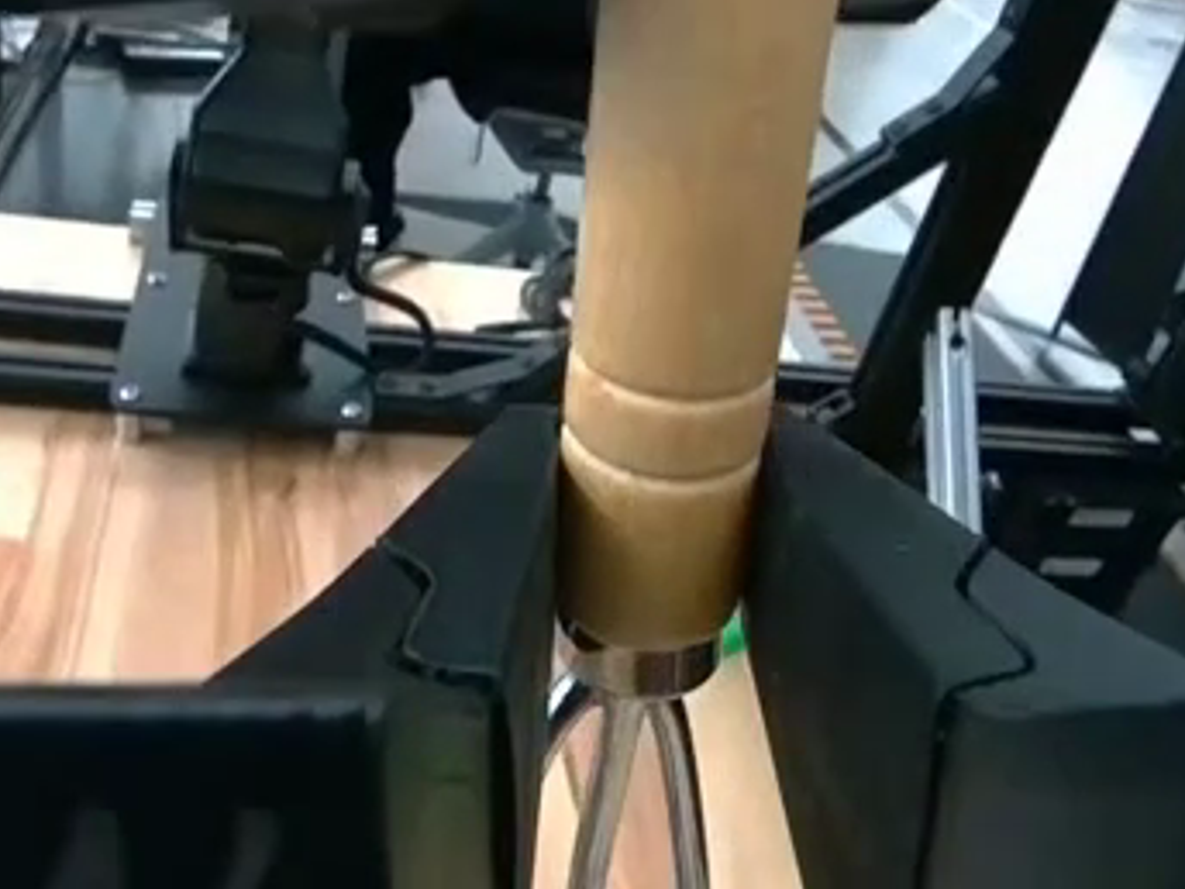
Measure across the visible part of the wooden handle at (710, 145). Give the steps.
Real size ≈ 1.6 cm
Edge pixels: (590, 133), (806, 155)
Apparent size = √((806 - 590)² + (155 - 133)²) = 217 px
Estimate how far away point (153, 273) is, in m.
0.621
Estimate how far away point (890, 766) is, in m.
0.068
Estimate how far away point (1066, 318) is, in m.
2.793
